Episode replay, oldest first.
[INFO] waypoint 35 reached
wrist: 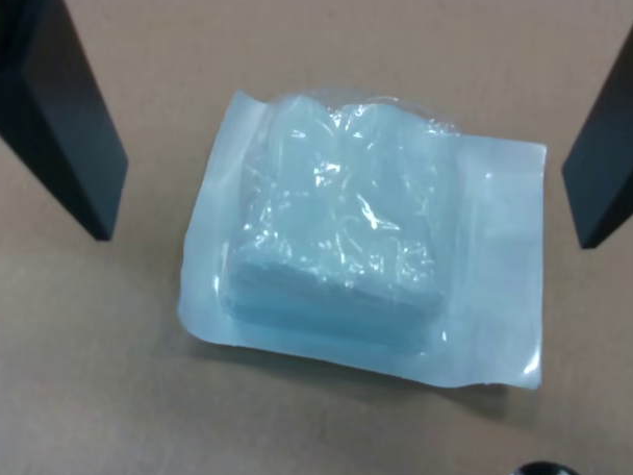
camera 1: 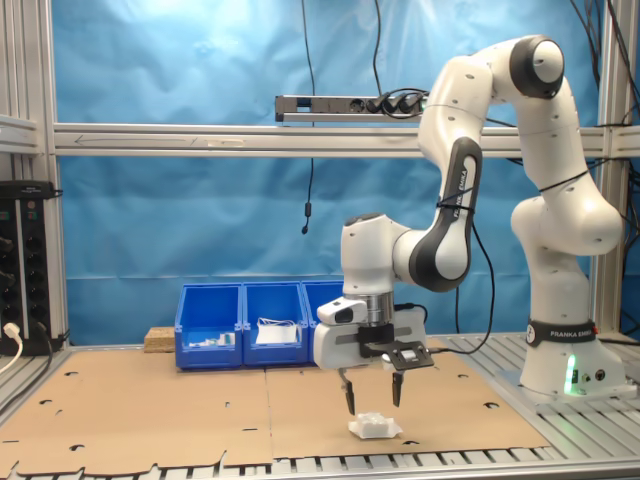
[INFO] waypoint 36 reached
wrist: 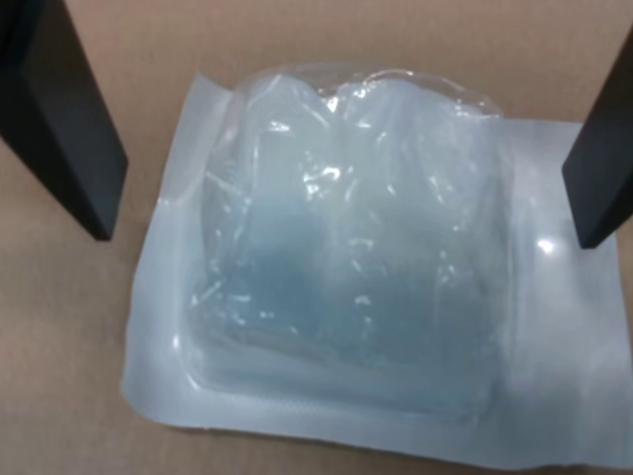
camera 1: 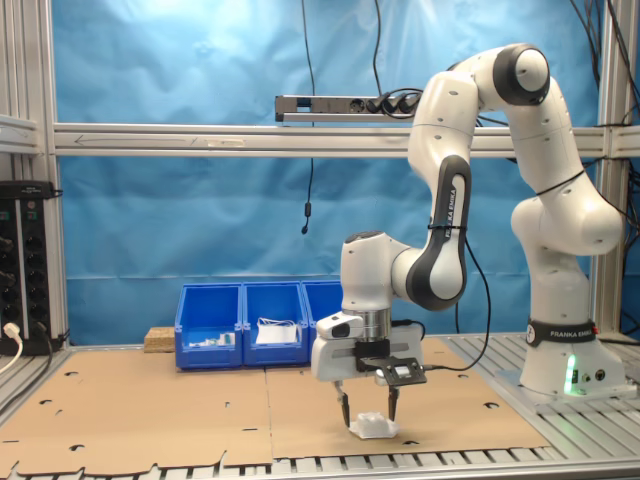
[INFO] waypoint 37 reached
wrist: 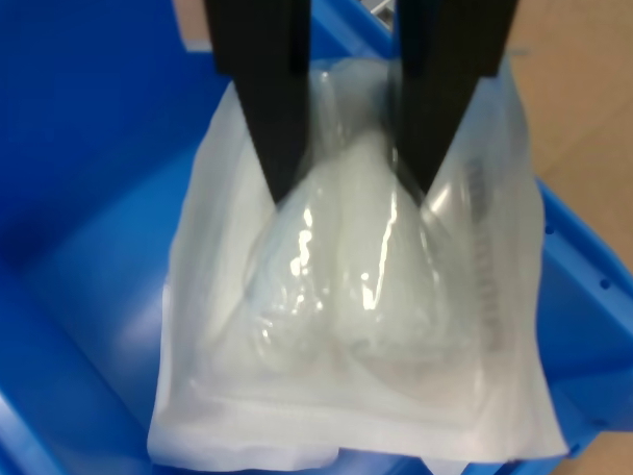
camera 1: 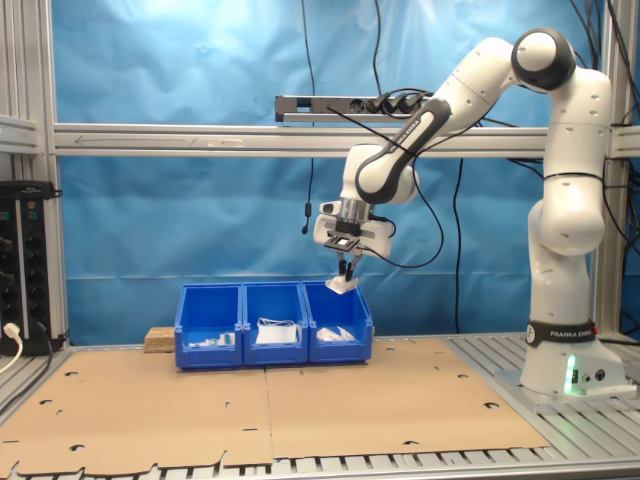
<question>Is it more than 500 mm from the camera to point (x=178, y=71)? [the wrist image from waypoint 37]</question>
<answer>No</answer>
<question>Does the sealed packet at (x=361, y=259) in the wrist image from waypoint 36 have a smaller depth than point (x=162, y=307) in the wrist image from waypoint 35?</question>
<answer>Yes</answer>
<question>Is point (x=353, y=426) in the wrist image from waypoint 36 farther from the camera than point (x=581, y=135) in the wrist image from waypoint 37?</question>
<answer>No</answer>
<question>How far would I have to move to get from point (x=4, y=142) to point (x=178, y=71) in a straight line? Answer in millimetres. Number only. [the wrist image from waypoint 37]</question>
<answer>82</answer>
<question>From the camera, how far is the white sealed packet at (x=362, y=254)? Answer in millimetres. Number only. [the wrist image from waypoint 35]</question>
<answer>134</answer>
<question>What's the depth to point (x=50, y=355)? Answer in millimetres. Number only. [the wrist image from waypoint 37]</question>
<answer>229</answer>
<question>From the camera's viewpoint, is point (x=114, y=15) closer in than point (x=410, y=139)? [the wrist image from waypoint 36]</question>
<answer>No</answer>
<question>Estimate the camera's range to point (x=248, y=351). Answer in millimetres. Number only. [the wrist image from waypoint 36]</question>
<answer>96</answer>
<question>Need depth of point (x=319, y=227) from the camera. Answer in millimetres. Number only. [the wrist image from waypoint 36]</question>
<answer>97</answer>
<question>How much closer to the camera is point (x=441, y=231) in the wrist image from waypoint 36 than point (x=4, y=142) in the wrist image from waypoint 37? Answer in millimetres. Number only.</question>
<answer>149</answer>
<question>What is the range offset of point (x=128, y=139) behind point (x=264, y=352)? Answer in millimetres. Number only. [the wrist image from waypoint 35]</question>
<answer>27</answer>
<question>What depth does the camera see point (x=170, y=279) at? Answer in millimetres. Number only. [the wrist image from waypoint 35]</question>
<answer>159</answer>
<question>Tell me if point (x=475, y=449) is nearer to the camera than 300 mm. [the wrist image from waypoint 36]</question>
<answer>Yes</answer>
